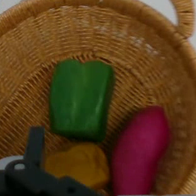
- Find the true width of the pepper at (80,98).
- ~6.2 centimeters.
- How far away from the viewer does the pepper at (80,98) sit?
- ~37.6 centimeters.
